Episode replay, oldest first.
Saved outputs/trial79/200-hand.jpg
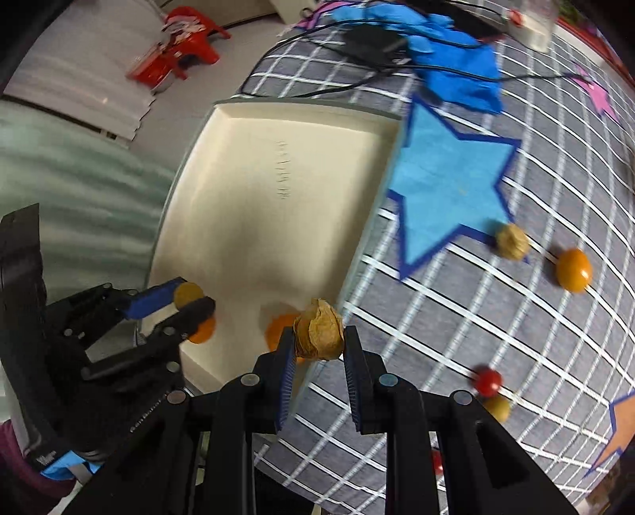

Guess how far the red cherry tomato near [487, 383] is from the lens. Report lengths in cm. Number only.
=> 13.1
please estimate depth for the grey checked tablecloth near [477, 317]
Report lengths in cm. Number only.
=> 15.1
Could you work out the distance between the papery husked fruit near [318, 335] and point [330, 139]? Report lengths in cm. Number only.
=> 17.2
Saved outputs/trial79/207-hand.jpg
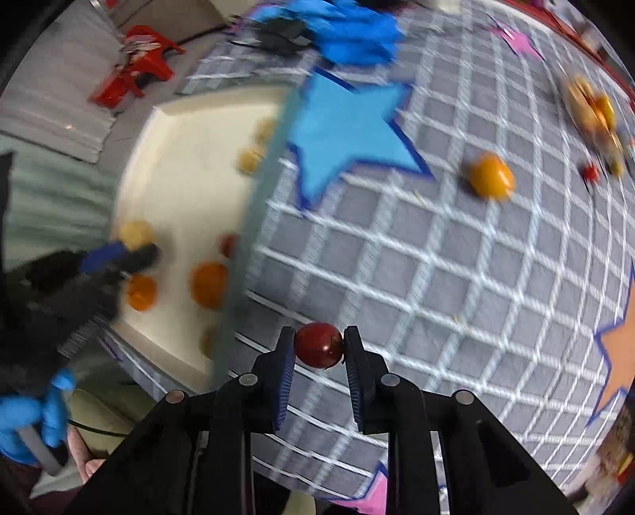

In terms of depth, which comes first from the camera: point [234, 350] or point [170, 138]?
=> point [234, 350]
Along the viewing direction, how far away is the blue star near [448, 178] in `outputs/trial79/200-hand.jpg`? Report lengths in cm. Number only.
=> 16.6
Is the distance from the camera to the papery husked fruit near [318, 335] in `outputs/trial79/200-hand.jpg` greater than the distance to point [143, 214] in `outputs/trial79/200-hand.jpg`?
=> No.
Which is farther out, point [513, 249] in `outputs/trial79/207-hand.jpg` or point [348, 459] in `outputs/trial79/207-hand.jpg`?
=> point [348, 459] in `outputs/trial79/207-hand.jpg`
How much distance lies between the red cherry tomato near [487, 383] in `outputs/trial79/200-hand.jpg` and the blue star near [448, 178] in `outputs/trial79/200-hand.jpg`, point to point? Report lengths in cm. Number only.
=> 16.2
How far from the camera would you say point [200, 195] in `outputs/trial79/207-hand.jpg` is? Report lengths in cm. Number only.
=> 23.8
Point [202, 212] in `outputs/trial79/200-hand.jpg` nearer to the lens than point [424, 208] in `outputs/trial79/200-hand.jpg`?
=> No.
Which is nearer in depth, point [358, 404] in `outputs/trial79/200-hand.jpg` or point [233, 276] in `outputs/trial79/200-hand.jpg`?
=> point [358, 404] in `outputs/trial79/200-hand.jpg`
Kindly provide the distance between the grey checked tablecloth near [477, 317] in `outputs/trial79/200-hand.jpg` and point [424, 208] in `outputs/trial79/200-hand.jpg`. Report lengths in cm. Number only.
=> 9.3
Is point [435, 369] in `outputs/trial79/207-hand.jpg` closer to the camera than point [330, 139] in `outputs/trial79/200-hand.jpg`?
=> Yes.
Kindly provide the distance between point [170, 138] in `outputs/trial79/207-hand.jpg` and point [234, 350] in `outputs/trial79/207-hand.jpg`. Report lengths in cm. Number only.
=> 29.4
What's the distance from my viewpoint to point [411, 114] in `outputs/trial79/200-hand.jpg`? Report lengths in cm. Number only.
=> 17.8
